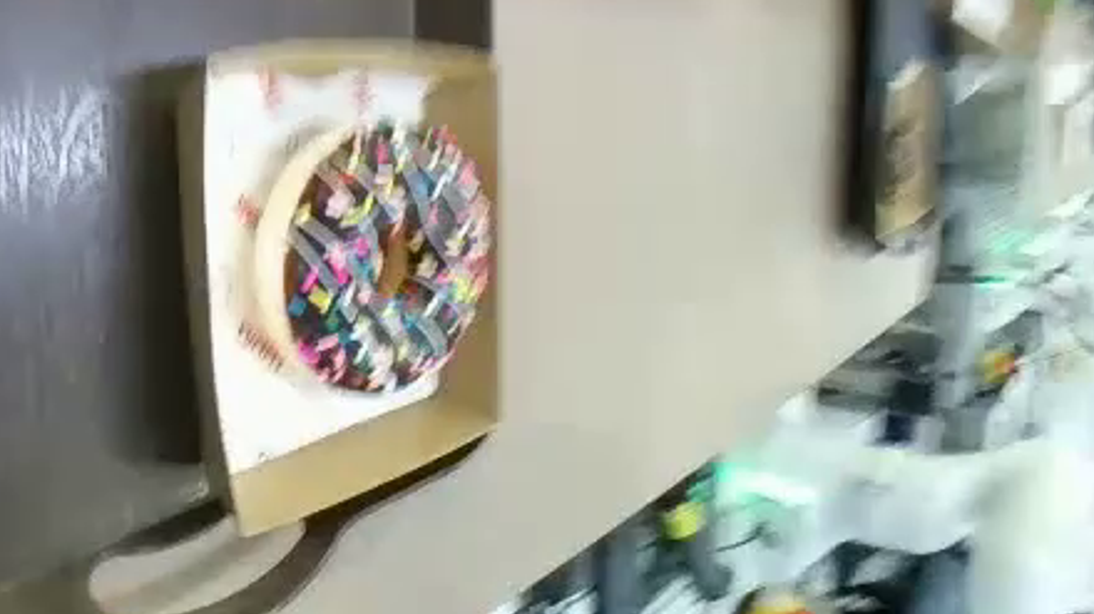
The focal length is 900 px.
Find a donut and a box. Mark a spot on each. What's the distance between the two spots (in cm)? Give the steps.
Donut: at (386, 239), depth ~ 28.7 cm
Box: at (294, 446), depth ~ 30.0 cm
Gap in the image plane ~ 7.8 cm
Depth gap = 30.0 - 28.7 = 1.3 cm
Total distance = sqrt(gap in the image plane**2 + depth gap**2) = sqrt(7.8**2 + 1.3**2) = 7.9 cm
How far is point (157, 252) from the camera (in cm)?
25.4
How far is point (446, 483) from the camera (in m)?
0.40
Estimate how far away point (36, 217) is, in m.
0.22
